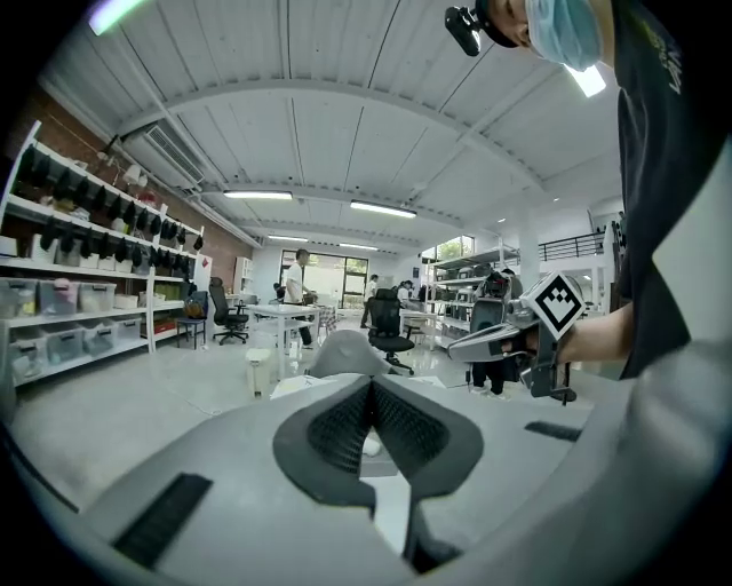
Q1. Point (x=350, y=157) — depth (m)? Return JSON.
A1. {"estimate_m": 2.10}

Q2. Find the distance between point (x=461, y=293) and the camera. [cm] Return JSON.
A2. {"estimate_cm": 309}

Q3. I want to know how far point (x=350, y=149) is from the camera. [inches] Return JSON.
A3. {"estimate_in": 77}

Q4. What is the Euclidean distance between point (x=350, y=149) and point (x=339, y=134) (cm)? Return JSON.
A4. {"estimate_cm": 29}

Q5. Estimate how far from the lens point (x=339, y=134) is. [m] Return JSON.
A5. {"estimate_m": 1.68}

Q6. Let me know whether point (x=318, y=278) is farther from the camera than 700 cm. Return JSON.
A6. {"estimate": false}

